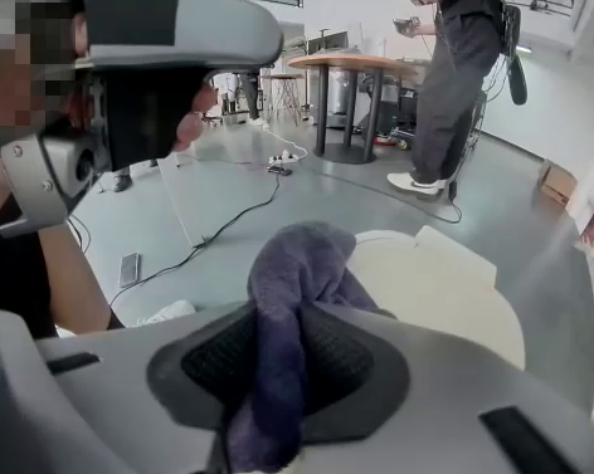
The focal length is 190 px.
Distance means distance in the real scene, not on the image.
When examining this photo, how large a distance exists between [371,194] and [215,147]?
160.7 cm

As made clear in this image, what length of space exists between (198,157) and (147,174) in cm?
48.3

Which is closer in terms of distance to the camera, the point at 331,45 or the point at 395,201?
the point at 395,201

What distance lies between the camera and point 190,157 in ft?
4.980

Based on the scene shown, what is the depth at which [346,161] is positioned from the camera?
140.7 centimetres

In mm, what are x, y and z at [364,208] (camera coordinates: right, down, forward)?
(346, -142, 945)

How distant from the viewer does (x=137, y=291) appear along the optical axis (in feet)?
1.736

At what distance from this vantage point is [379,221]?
34.18 inches

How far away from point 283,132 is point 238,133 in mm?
613

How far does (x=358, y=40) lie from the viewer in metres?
2.233

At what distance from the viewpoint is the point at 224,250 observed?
703 mm

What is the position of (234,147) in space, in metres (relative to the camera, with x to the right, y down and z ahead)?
(-0.622, -0.894, 1.700)

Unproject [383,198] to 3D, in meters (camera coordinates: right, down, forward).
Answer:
(0.493, -0.210, 1.024)

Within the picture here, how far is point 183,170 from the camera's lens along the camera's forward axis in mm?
1305

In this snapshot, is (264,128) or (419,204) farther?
(264,128)

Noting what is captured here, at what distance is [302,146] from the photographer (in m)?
1.688

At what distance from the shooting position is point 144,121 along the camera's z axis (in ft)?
0.238

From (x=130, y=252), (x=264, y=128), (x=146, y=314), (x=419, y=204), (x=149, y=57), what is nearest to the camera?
(x=149, y=57)

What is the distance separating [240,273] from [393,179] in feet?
3.456

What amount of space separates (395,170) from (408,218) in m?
0.633

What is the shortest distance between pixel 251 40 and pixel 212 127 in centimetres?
342.0

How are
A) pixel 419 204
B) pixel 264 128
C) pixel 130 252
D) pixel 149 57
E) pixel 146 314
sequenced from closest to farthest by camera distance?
pixel 149 57 → pixel 146 314 → pixel 130 252 → pixel 419 204 → pixel 264 128

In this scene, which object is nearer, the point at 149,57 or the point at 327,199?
the point at 149,57
